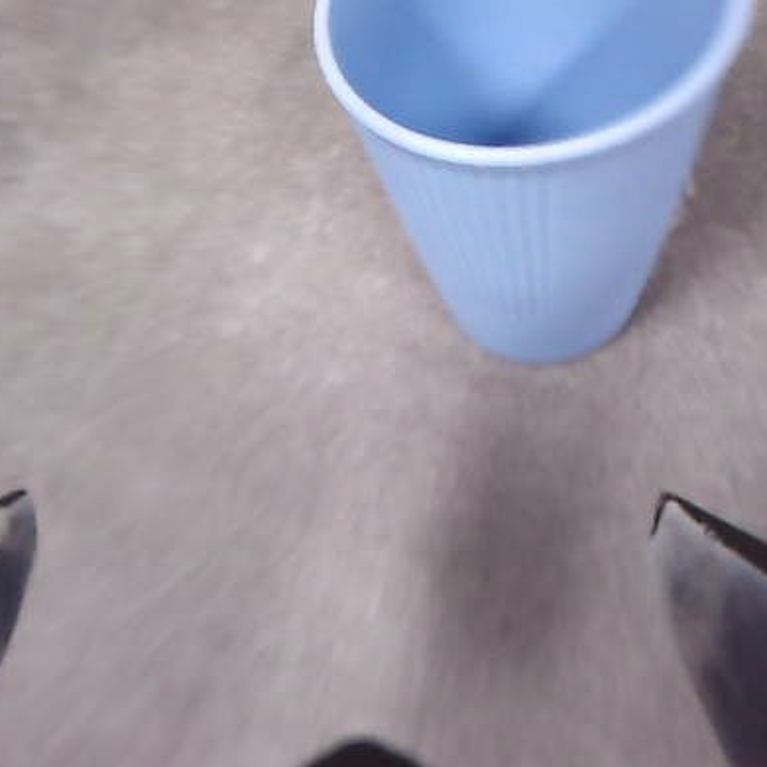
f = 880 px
Q: How deep is the light blue cup at (x=531, y=36) relative to the fingertips, in the gripper's pointing direction, in cm? Digits only.
A: 10.9
Q: Which direction, left or right, aligns the end effector with the light blue cup at (x=531, y=36)?
A: right
Q: In image space from the wrist cam, does the gripper go up or down toward the light blue cup at (x=531, y=36)?
A: up
